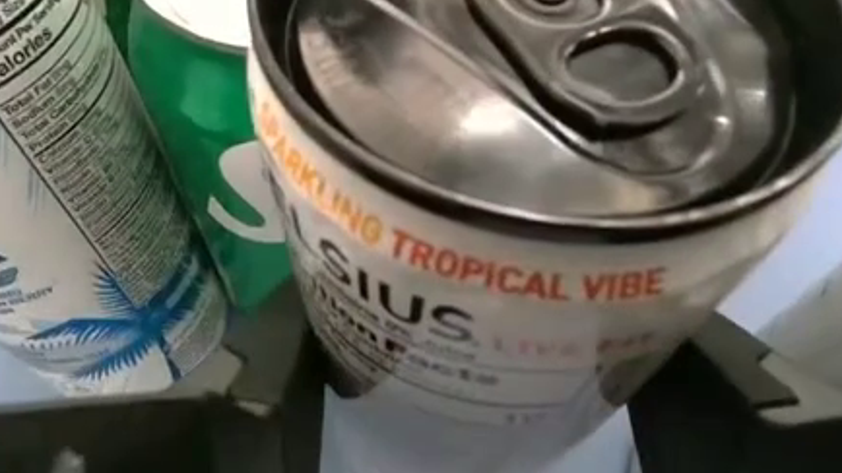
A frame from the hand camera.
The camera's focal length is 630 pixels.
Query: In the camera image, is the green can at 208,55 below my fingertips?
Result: no
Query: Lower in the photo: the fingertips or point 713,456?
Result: point 713,456
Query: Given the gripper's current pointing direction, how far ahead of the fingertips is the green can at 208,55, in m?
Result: 0.009 m
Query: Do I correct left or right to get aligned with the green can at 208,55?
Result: left
